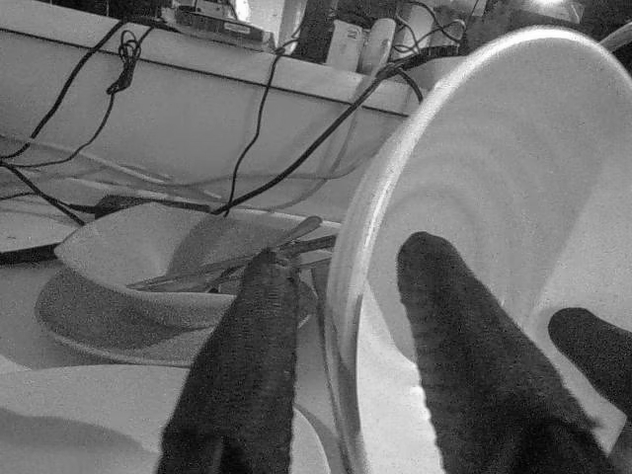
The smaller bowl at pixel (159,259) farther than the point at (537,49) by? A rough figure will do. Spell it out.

twenty-eight centimetres

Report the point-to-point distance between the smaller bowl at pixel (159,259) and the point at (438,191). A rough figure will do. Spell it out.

thirty-one centimetres

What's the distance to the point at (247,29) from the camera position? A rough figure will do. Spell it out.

forty-three centimetres

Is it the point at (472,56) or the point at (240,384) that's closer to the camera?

the point at (240,384)

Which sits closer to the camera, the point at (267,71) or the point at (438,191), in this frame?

the point at (438,191)

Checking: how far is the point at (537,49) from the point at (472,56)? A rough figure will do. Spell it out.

three centimetres

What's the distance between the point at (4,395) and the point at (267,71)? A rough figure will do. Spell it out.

forty-one centimetres

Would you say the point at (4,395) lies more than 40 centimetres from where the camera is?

no

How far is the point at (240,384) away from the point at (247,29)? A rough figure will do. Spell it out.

forty-six centimetres

